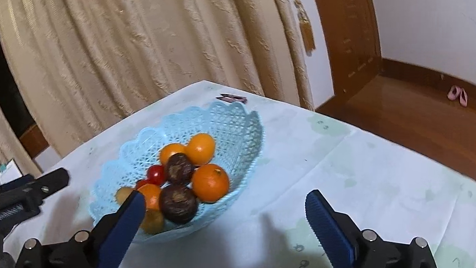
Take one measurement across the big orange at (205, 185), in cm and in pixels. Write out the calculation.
Physical span ≈ 3.8 cm
Edge pixels: (194, 193), (226, 172)
Apparent span = √((226 − 194)² + (193 − 172)²) = 38 px
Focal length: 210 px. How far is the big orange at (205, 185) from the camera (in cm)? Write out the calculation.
Depth = focal length × physical span / apparent span = 210 × 3.8 / 38 = 21.0 cm
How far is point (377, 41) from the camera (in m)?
1.57
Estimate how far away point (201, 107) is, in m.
0.45
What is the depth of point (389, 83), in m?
1.57
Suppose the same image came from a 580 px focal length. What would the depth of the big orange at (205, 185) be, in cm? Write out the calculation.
Depth = focal length × physical span / apparent span = 580 × 3.8 / 38 = 58.0 cm
